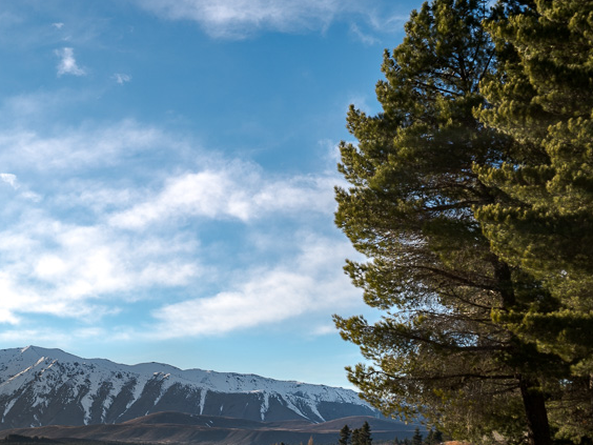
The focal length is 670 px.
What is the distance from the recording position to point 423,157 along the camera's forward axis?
17962 millimetres

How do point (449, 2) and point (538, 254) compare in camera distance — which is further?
point (449, 2)

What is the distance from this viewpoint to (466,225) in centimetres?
1726

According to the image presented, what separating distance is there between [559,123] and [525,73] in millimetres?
1920

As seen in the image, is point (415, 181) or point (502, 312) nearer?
point (502, 312)

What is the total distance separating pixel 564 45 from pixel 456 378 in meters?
8.58

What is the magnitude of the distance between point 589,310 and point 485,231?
111 inches

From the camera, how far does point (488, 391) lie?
18975 millimetres

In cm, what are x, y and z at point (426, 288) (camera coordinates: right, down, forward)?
(345, 181, 1849)

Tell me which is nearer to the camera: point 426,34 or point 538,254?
point 538,254

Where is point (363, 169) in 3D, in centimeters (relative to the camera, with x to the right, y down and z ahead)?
(183, -147, 1933)

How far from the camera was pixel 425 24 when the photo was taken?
19576 millimetres

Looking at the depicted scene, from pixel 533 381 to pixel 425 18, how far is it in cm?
1038

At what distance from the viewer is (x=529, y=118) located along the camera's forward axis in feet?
47.9

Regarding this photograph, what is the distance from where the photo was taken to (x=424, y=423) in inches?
747

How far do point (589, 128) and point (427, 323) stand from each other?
6885mm

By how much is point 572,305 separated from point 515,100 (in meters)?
4.54

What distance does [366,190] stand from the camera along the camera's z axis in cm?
1853

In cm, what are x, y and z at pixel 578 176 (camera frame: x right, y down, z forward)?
(525, -85, 1333)

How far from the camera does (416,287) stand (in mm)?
18383

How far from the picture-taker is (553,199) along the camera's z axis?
13.9 meters
